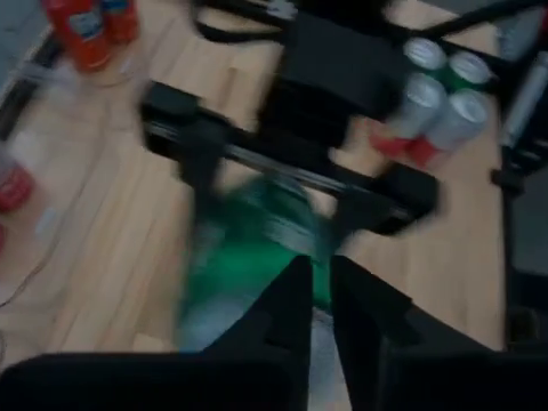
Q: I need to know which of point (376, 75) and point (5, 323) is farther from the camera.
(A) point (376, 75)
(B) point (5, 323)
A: (B)
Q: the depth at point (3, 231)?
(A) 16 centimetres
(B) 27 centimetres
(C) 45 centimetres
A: (C)
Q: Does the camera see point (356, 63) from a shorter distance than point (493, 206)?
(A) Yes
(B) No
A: (A)
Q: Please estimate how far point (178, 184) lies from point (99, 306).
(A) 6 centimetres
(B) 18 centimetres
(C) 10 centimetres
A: (B)
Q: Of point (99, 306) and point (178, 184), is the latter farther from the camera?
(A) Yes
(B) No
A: (A)
